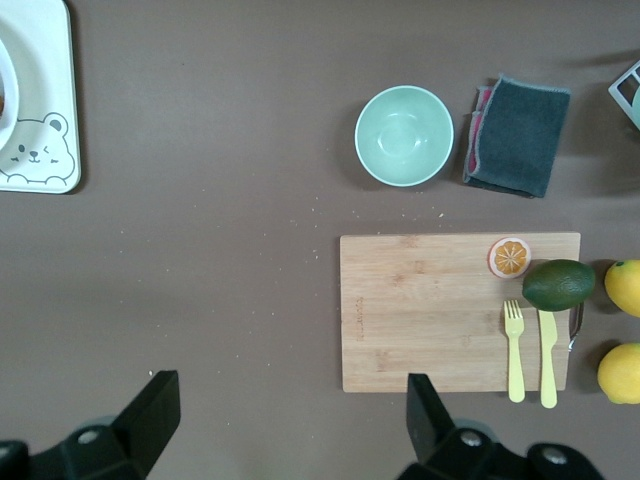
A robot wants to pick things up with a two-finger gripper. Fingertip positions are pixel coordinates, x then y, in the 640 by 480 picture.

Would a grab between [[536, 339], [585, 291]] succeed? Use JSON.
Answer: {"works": false, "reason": "slips"}

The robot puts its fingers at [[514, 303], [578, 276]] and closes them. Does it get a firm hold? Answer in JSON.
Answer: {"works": false, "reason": "finger_hits_object"}

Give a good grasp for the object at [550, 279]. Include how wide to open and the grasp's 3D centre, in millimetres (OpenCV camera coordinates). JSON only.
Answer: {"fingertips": [[548, 313], [561, 254]], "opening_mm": 82, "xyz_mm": [305, 56, 504]}

